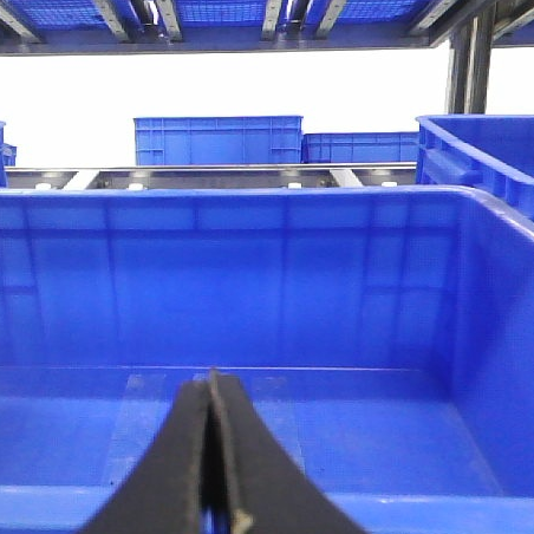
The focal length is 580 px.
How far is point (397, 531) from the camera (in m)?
0.16
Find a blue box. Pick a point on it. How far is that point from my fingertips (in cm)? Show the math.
Where the fingertips would meet: pixel (213, 422), depth ~ 11.7 cm
Blue box: pixel (167, 139), depth ~ 149.5 cm
Forward = object depth - fingertip depth = 149.5 - 11.7 = 137.8 cm
Right of the fingertips ~ -8.3 cm
Down from the fingertips ~ -34.8 cm
Straight-line distance = sqrt(forward**2 + right**2 + down**2) = sqrt(137.8**2 + (-8.3)**2 + (-34.8)**2) = 142.4 cm
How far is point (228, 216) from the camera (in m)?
0.45
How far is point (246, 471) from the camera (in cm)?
7.9
